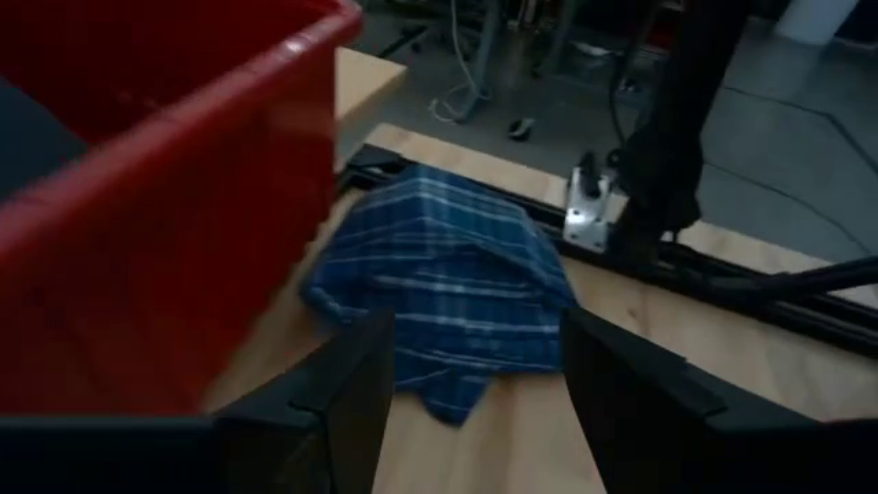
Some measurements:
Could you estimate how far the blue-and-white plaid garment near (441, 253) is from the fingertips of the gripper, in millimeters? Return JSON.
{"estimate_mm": 272}
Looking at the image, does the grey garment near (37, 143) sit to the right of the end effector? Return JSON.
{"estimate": false}
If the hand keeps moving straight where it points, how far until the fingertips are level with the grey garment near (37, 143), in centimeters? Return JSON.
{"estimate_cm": 18.7}
